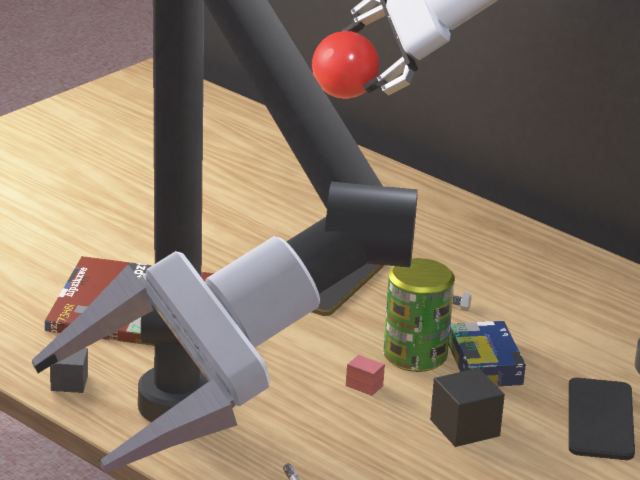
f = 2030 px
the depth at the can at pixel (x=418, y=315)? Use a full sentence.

As far as I can tell, the can at pixel (x=418, y=315) is 7.4 ft from the camera.

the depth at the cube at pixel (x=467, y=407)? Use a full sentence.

As far as I can tell, the cube at pixel (x=467, y=407) is 7.0 ft from the camera.

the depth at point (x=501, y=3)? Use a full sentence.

As far as I can tell, point (x=501, y=3) is 8.5 ft from the camera.

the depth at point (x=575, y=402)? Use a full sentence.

As far as I can tell, point (x=575, y=402) is 7.3 ft from the camera.

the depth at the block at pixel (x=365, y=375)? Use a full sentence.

As far as I can tell, the block at pixel (x=365, y=375) is 7.3 ft from the camera.

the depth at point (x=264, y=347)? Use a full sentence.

As far as I can tell, point (x=264, y=347) is 7.6 ft from the camera.

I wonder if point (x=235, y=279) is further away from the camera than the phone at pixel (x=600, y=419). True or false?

false

